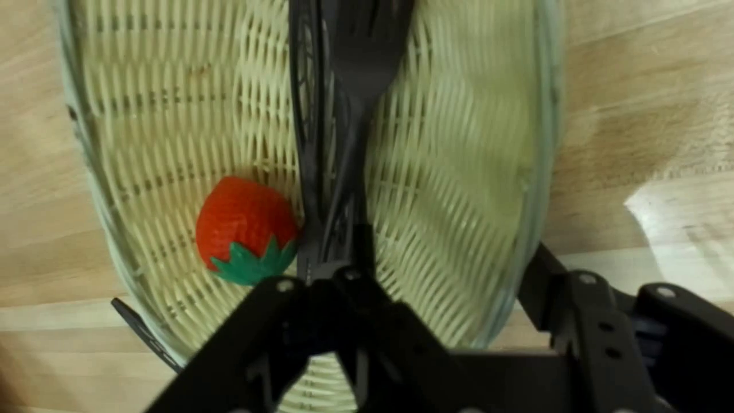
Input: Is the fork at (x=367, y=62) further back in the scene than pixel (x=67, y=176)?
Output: no
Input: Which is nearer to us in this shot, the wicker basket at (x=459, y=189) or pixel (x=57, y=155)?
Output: the wicker basket at (x=459, y=189)
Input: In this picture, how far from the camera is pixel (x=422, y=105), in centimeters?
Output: 16.2 cm
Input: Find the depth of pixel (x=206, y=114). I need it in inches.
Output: 7.2 in
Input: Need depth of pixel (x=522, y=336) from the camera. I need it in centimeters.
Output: 19.4 cm
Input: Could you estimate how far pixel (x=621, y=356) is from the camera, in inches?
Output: 3.4 in
